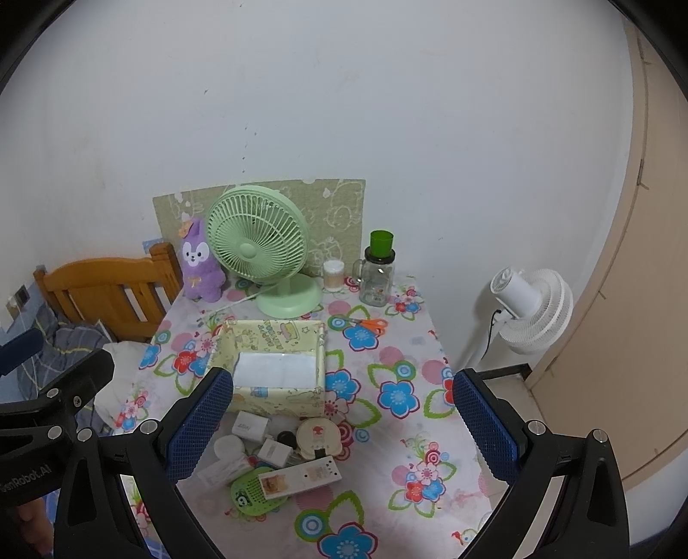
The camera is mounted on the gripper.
For this image, determine the depth of pixel <199, 279>.
(a) 63 centimeters (b) 104 centimeters
(a)
I'd like the distance from the camera to the round cream case seen at <318, 436>.
(a) 39 centimeters (b) 27 centimeters (c) 19 centimeters (d) 13 centimeters
(a)
Please tell me the depth of pixel <165, 147> as seen from the camera.
(a) 30 centimeters (b) 19 centimeters (c) 49 centimeters
(c)
Give me the range from the camera to the white remote-like bar seen at <303, 474>.
(a) 23 centimeters (b) 16 centimeters (c) 33 centimeters (d) 12 centimeters
(c)
I want to know how far pixel <380, 232> is from the camera.
(a) 92 centimeters (b) 59 centimeters
(b)
Compute the norm of the vector from the pale yellow patterned box seen at <301, 395> to the round cream case seen at <318, 436>.
(a) 14 centimeters (b) 9 centimeters
(b)
How far away does the pale yellow patterned box seen at <301, 395> sit from the point where this was shot?
(a) 38 centimeters (b) 19 centimeters
(a)
